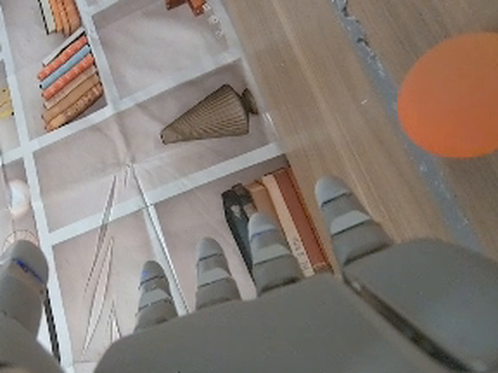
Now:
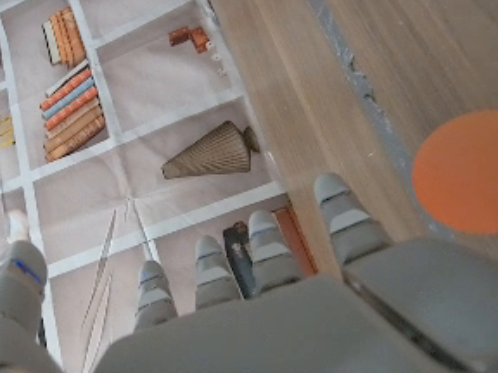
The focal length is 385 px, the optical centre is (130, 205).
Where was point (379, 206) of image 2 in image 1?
[373, 154]
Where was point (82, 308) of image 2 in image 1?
[84, 272]
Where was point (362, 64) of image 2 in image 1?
[355, 8]
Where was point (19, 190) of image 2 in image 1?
[20, 161]
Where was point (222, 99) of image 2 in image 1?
[219, 62]
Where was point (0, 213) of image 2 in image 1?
[2, 183]
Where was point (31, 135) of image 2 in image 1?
[30, 105]
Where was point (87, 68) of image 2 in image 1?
[83, 35]
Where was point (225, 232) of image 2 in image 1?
[224, 194]
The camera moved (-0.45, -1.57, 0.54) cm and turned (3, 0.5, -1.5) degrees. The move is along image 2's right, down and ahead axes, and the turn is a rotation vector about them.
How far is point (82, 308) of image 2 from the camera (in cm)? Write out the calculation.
In image 1: (84, 272)
Lens distortion: small, but non-square pixels can throw off triangulation
Depth ≈ 51.0 cm
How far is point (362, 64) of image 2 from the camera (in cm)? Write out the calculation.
In image 1: (355, 8)
Lens distortion: small, but non-square pixels can throw off triangulation
Depth ≈ 24.0 cm
